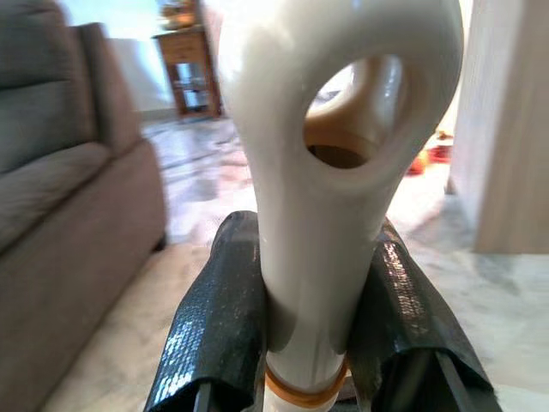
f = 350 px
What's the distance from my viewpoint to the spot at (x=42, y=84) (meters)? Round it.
0.95 meters
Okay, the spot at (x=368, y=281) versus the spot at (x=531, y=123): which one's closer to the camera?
the spot at (x=368, y=281)
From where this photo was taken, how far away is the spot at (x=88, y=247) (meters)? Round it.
0.95 meters
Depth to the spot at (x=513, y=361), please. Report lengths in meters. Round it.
0.88 meters
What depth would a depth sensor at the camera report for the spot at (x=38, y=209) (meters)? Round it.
0.85 meters
